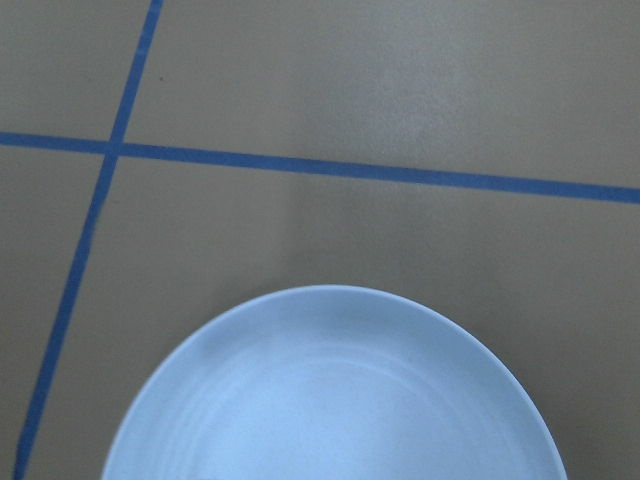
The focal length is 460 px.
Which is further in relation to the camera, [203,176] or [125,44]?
[125,44]

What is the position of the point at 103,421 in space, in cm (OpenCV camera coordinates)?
(-13.1, 11.1, 27.8)

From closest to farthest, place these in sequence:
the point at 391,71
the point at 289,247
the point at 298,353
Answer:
the point at 298,353 → the point at 289,247 → the point at 391,71

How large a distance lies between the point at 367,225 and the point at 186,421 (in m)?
0.157

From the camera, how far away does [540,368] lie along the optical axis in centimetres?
27.0

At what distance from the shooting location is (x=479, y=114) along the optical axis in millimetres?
314

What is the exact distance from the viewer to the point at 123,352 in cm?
28.8

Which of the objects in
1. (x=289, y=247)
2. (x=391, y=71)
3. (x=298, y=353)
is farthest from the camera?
(x=391, y=71)

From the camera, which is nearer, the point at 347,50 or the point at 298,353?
the point at 298,353

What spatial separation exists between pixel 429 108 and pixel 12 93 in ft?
1.003

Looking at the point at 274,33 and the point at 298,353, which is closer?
the point at 298,353

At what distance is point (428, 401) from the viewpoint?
0.846 ft

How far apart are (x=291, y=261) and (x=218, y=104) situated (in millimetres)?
127

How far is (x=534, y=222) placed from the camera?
292 millimetres

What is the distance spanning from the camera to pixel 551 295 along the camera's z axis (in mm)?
280

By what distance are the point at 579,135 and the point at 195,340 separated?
275mm

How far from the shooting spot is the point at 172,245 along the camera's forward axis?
0.995 feet

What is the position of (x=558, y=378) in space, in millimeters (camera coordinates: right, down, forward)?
(139, 82, 268)

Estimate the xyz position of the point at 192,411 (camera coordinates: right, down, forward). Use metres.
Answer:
(-0.070, 0.095, 0.252)

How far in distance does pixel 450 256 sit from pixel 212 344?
0.153 meters

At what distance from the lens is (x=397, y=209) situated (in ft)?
0.985

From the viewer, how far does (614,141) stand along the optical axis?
0.995 ft

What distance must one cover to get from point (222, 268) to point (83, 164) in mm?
128
